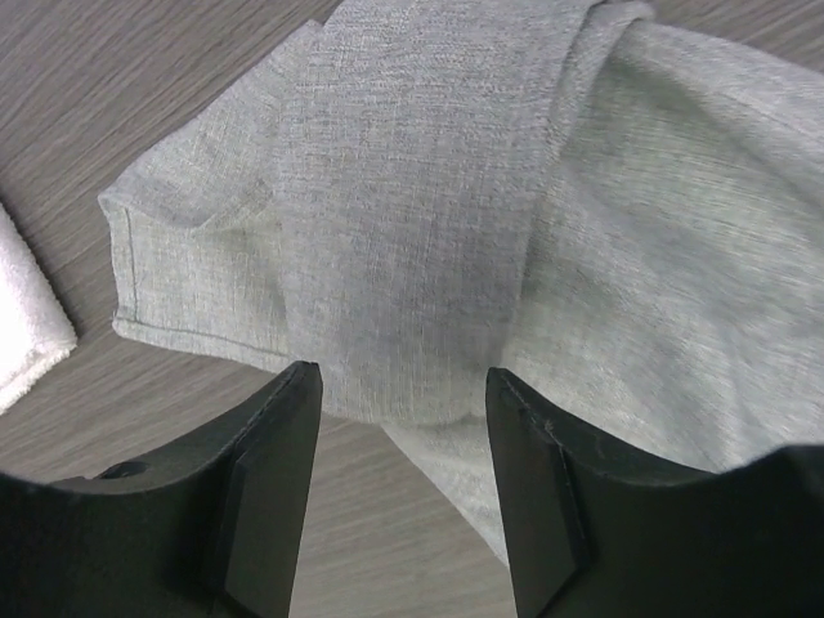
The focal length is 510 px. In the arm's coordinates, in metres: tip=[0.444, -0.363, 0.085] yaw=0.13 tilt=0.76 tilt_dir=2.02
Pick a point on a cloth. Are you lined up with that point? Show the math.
Cloth: at (564, 193)
Going straight down, the gripper lands at: (427, 350)
Error right in the picture ≈ 0.044 m
Error up in the picture ≈ 0.055 m
Picture right, in the arm's axes = (cos(yaw), sin(yaw)) = (cos(0.13), sin(0.13)) = (0.992, 0.130)
Picture up, in the arm's axes = (-sin(yaw), cos(yaw)) = (-0.130, 0.992)
Move = error right · picture right + error up · picture up = 0.044 · (0.992, 0.130) + 0.055 · (-0.130, 0.992) = (0.036, 0.060) m
Goal = tip + move = (0.444, -0.363) + (0.036, 0.060) = (0.480, -0.303) m
Length of the move = √(0.036² + 0.060²) = 0.070 m
Lined up (within 0.02 m)? 0.070 ≥ 0.02, so no
